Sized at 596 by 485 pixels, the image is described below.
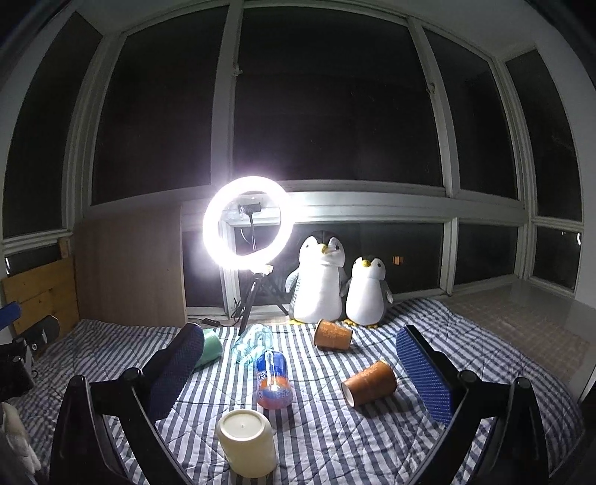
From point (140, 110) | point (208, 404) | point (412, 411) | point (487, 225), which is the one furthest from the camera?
point (487, 225)

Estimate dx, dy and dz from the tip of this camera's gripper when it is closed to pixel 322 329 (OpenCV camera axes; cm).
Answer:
(5.5, 13.5, 40.6)

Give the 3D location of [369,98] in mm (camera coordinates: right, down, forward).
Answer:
(276, -627, 713)

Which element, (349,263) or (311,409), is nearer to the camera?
(311,409)

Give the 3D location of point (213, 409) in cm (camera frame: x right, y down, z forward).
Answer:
(-15.8, 27.7, 33.9)

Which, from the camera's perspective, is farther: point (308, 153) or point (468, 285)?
point (468, 285)

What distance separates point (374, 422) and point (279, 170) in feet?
2.432

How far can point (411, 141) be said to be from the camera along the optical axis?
763 mm

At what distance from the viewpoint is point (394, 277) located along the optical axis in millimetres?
856

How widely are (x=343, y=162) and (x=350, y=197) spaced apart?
5.78 inches

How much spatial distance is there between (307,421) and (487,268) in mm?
1136

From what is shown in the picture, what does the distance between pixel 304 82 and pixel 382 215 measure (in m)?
0.579

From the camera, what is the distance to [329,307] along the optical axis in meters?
0.688

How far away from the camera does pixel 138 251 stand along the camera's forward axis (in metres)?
0.632

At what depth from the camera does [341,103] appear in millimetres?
709

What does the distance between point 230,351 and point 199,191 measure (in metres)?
0.495

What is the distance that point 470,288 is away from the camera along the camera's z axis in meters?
0.861

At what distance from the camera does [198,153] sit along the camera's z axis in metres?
0.669

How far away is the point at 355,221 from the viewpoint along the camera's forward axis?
76.7 cm

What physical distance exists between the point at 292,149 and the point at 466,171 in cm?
76.6

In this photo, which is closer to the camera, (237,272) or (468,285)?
(237,272)

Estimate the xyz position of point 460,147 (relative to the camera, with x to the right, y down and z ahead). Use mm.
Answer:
(712, -492, 746)

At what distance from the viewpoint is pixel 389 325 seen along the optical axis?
2.044 ft

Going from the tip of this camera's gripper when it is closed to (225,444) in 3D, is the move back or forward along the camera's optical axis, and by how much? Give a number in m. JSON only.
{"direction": "forward", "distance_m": 0.072}

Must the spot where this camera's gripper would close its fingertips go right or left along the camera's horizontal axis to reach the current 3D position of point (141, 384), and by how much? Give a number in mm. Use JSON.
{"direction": "left", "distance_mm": 57}

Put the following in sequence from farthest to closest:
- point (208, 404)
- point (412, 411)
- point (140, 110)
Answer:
point (140, 110)
point (208, 404)
point (412, 411)

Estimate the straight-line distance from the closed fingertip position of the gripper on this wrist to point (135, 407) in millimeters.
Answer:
98
